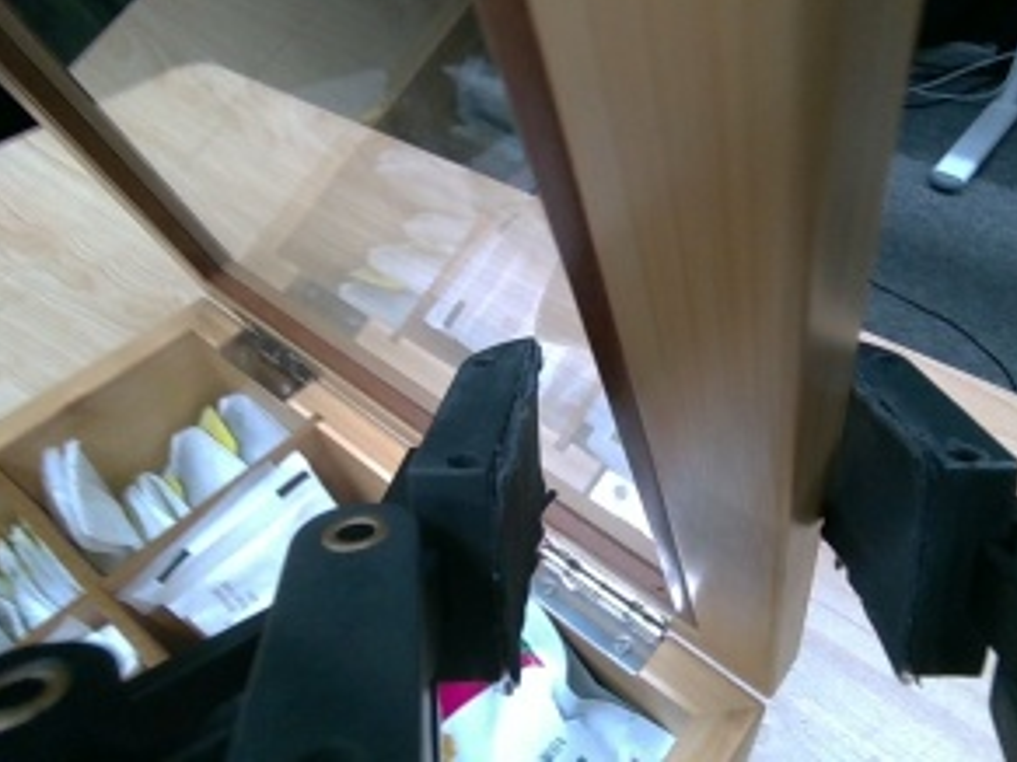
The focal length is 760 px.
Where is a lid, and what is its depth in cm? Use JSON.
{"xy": [683, 221], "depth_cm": 5.4}
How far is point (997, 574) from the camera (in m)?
0.071
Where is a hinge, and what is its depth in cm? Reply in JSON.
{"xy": [585, 602], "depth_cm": 18.8}
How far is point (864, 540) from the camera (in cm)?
8.6
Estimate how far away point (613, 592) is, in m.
0.189
